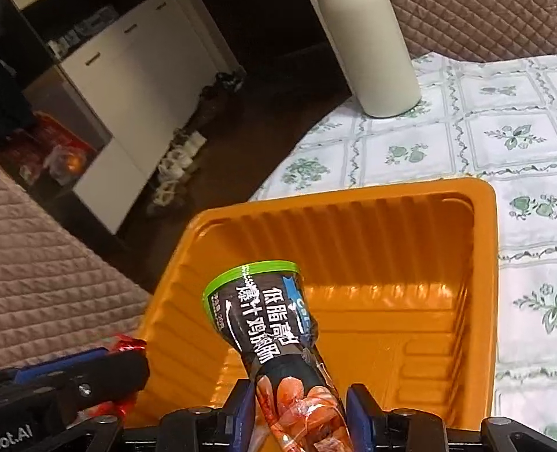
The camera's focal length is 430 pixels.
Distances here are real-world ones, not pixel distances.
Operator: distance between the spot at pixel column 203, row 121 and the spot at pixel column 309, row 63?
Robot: 77.1 cm
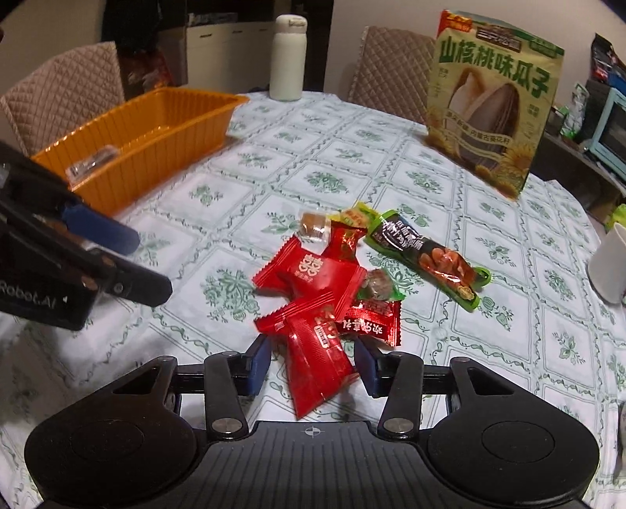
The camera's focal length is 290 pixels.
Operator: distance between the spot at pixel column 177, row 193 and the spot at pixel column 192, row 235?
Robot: 7.5 cm
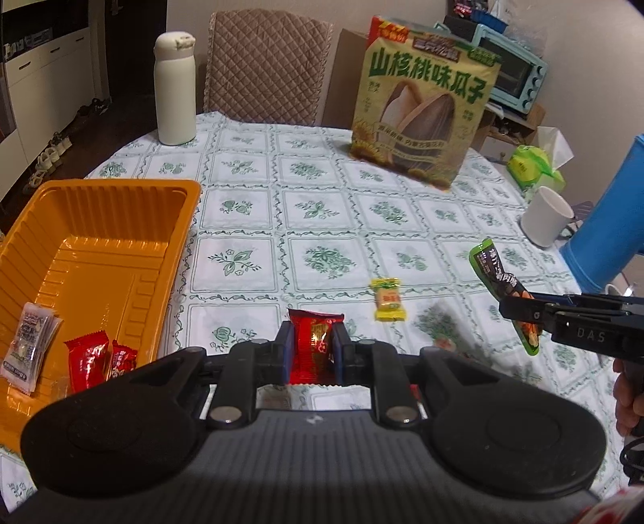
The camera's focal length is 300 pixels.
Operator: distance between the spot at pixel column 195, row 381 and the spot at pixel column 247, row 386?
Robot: 2.1 cm
